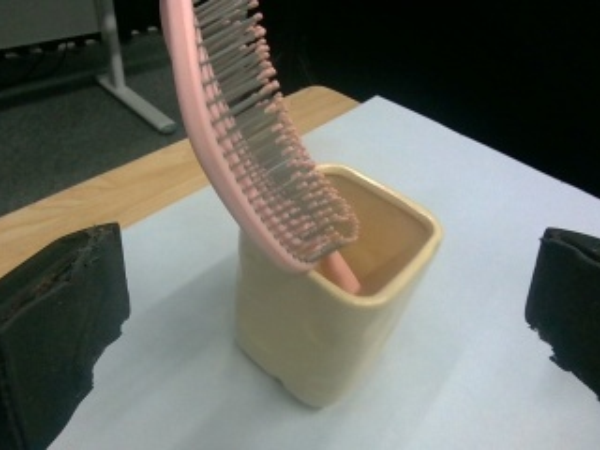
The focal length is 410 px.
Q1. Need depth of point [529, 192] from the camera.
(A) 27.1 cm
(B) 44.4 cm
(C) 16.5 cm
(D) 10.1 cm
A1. B

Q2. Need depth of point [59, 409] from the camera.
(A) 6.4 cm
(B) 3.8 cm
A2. A

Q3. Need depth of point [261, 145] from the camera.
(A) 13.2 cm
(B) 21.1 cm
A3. A

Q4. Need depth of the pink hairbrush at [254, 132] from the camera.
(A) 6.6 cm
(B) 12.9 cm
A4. B

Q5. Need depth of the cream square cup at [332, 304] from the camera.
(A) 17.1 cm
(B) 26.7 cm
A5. A

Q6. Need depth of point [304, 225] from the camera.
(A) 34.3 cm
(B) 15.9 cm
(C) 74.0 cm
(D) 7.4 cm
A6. B

